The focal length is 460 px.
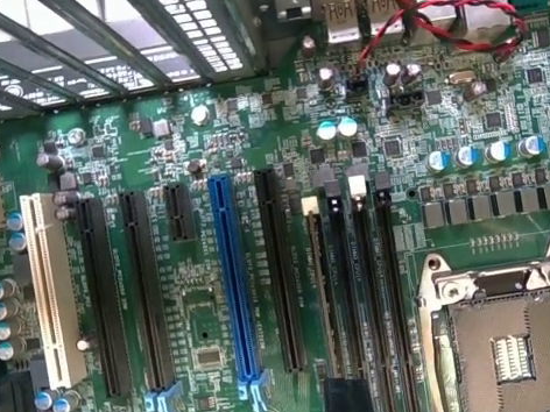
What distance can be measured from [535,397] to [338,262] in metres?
0.107

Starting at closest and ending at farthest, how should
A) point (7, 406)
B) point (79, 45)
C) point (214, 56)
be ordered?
point (79, 45), point (214, 56), point (7, 406)

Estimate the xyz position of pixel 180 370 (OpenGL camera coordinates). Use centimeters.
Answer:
(-4.4, -7.7, -21.4)

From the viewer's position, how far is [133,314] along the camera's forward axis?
0.215m

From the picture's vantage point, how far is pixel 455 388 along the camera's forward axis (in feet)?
0.648

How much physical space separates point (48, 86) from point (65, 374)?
0.122 metres

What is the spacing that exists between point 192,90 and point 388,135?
92 millimetres

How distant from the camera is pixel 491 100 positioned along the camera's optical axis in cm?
19.9

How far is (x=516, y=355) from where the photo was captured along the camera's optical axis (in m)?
0.195

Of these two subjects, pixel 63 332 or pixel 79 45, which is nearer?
pixel 79 45

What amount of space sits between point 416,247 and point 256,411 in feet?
0.328

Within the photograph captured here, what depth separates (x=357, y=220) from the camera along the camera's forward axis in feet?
0.654

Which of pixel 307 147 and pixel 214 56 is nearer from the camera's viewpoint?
pixel 214 56

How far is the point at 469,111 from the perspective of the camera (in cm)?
20.0

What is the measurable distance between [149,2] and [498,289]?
6.95 inches

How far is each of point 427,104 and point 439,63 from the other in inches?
0.75

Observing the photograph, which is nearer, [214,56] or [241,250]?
[214,56]

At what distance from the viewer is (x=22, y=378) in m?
0.213

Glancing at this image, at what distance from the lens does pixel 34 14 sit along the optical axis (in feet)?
0.440

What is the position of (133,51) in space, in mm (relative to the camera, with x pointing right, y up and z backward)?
(-50, 55, -169)

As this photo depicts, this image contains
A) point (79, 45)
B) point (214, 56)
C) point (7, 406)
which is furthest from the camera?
point (7, 406)

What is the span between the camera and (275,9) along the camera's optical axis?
19.1 centimetres

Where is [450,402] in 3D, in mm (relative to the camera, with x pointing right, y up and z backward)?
(79, -88, -197)
